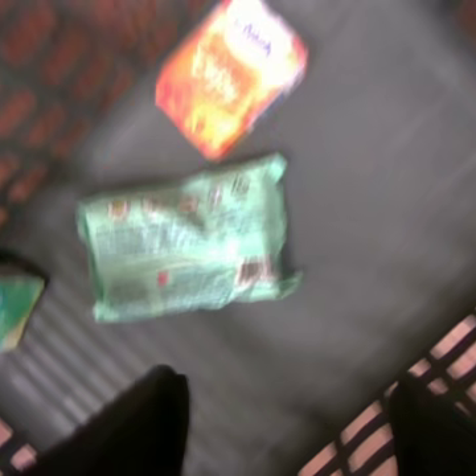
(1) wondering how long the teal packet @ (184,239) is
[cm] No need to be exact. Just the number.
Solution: 11
